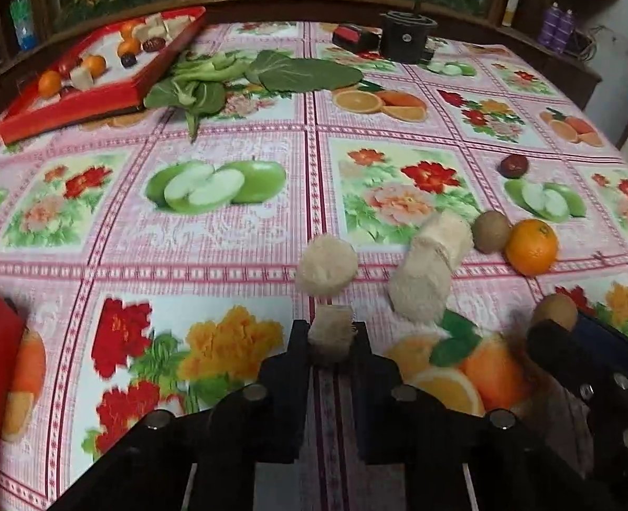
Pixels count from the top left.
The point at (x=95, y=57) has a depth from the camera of 268 millimeters.
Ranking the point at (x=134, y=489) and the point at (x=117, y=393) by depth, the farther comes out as the point at (x=117, y=393).
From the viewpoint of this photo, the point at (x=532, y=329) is 105 millimeters away.
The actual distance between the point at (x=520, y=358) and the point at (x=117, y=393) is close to 182 millimeters.
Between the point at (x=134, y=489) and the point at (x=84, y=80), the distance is 391 millimeters.
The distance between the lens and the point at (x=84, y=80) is 256 millimeters.
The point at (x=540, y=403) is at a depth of 112 millimeters.
